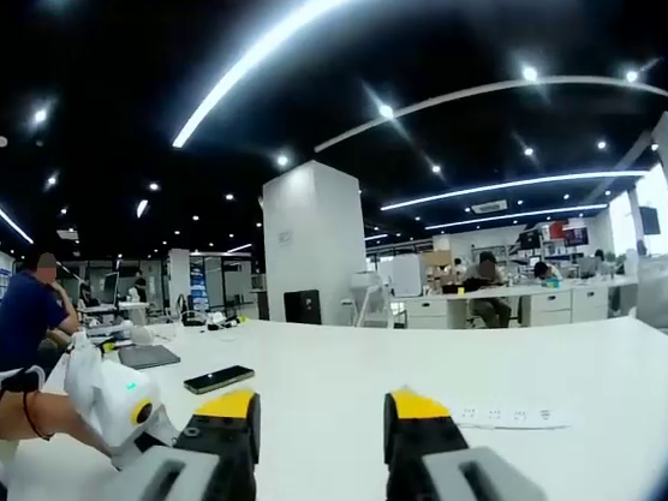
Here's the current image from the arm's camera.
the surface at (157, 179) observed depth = 9.7 ft
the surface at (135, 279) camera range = 15.6 ft
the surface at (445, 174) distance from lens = 13.1 ft
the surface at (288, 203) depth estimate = 10.6 ft
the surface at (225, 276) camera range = 15.4 ft
